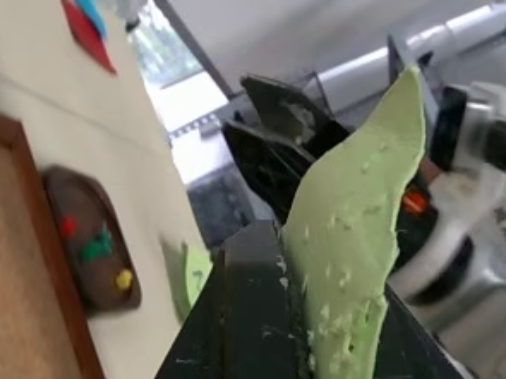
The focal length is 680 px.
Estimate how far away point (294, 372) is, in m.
0.065
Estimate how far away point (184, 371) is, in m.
0.067
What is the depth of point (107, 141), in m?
0.533
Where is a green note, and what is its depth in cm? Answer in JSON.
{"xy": [340, 232], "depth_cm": 7.7}
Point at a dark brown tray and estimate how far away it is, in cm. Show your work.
Position in the image: (76, 198)
Edges: (71, 170), (116, 309)
Size in the image = √((116 - 71)² + (309 - 170)²) = 146 px
Real size ≈ 8.4 cm
Depth = focal length · real size / size in the image = 680 · 8.4 / 146 = 39.1 cm
